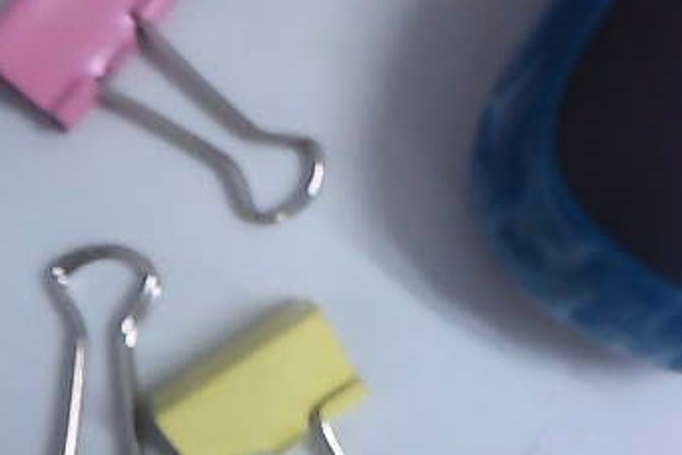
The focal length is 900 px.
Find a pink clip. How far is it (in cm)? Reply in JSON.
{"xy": [62, 36], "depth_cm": 12.3}
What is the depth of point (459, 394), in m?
0.127
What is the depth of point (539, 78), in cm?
10.7
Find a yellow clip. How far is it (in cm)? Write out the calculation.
Location: (244, 406)
Edges: (178, 452), (339, 342)
Apparent size = √((339 − 178)² + (452 − 342)²) = 195 px
Physical size ≈ 2.6 cm
Depth = focal length × physical size ÷ apparent size = 900 × 2.6 ÷ 195 = 12.0 cm
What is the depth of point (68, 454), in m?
0.123
